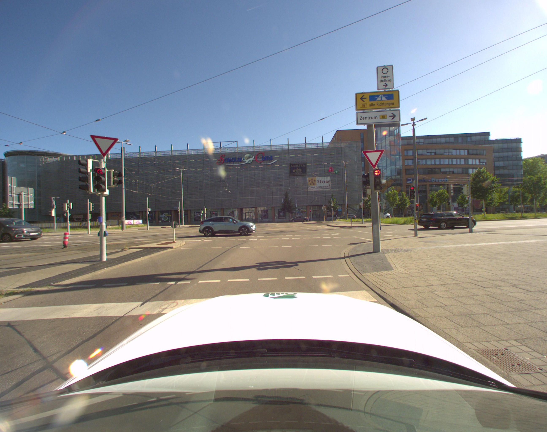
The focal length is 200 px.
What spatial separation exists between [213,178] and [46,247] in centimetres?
5416

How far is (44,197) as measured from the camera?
219 ft

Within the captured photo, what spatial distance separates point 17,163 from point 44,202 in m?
14.9

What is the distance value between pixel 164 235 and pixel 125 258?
37.9 feet

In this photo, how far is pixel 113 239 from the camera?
51.6 ft

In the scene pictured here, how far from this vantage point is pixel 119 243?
41.3 feet

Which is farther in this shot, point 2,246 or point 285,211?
point 285,211

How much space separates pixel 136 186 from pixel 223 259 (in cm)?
9001

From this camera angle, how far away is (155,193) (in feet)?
214

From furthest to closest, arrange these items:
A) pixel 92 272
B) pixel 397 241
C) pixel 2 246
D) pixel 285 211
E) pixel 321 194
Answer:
pixel 321 194
pixel 285 211
pixel 2 246
pixel 397 241
pixel 92 272

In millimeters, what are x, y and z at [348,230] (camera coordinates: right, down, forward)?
(6374, 1365, 18288)

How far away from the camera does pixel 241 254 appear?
26.5ft

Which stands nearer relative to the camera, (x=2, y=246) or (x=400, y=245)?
(x=400, y=245)

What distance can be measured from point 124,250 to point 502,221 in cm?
3359

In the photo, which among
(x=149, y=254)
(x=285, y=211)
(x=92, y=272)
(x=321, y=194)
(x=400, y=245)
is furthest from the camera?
(x=321, y=194)

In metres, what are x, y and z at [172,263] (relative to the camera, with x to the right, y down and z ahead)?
(-3.42, 1.57, 6.65)

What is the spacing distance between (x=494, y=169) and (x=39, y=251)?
350 ft

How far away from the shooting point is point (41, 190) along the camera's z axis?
2636 inches

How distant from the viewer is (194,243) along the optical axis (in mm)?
11311

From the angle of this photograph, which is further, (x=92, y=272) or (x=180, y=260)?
(x=180, y=260)

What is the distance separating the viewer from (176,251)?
28.8 ft

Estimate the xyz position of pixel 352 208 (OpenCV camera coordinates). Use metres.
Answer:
(22.97, -1.74, 62.45)

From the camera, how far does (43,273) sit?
18.2 feet
